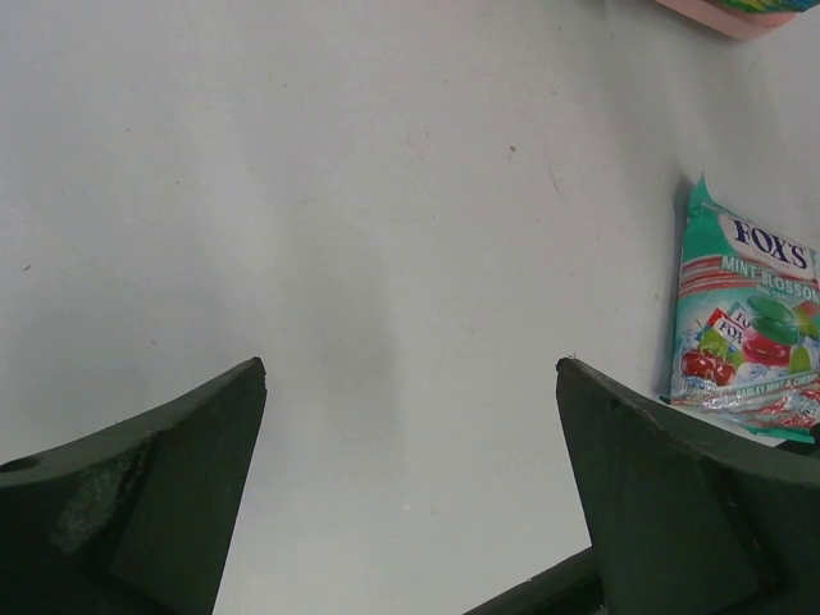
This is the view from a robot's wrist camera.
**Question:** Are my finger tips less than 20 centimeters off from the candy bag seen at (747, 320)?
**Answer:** No

